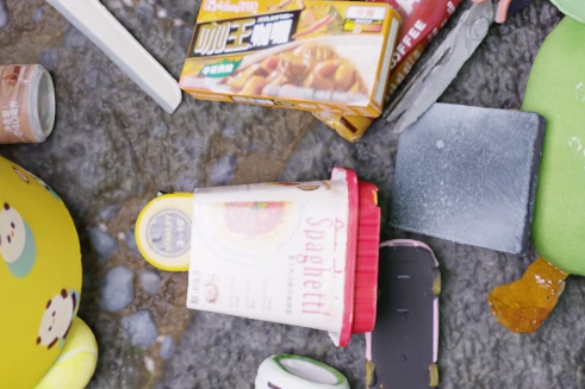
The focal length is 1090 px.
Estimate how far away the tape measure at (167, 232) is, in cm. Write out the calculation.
Edges: (164, 193), (164, 271)
True size ≈ 5.7 cm
Size in the image = 271 - 193 = 78 px
Distance = focal length × true size / size in the image = 1090 × 5.7 / 78 = 79.7 cm
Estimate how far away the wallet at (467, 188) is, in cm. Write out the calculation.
Edges: (393, 167), (536, 186)
True size ≈ 10.1 cm
Size in the image = √((536 - 393)² + (186 - 167)²) = 144 px
Distance = focal length × true size / size in the image = 1090 × 10.1 / 144 = 76.5 cm
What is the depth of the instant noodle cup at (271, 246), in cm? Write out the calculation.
Edges: (188, 256), (378, 256)
True size ≈ 13.1 cm
Size in the image = 378 - 188 = 190 px
Distance = focal length × true size / size in the image = 1090 × 13.1 / 190 = 75.2 cm
